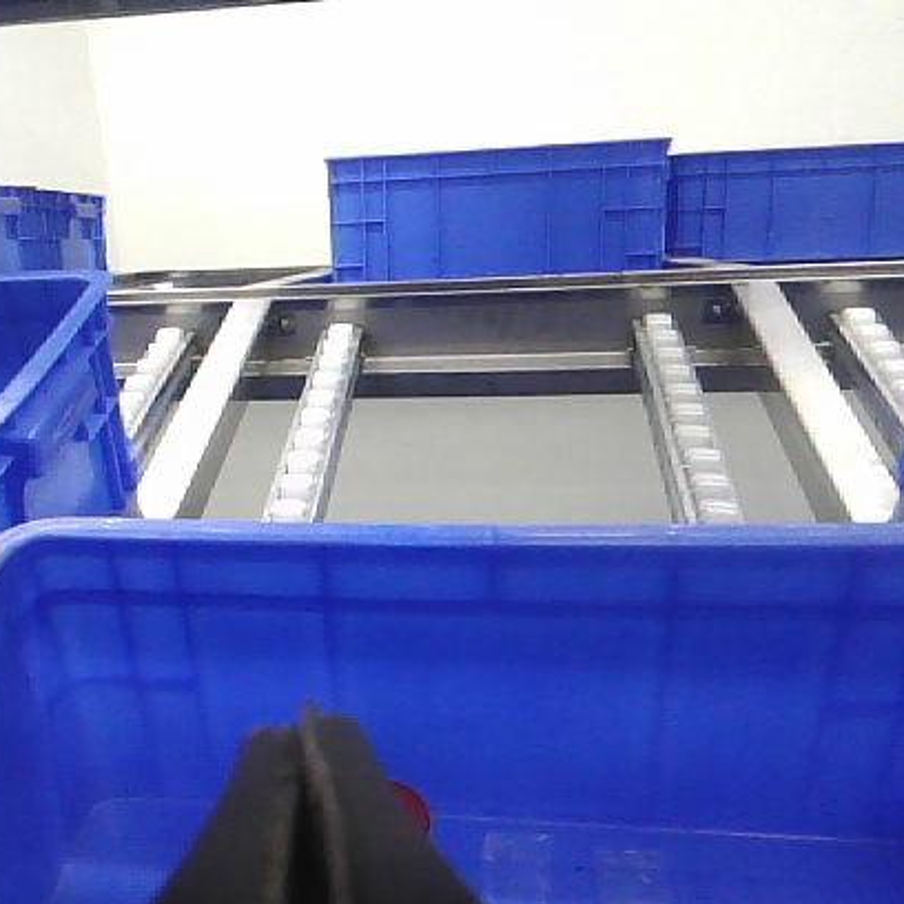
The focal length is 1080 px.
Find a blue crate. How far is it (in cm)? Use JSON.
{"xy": [561, 209], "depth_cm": 133.0}
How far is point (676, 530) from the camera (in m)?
0.420
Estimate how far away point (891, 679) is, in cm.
43.0
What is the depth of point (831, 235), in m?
1.538
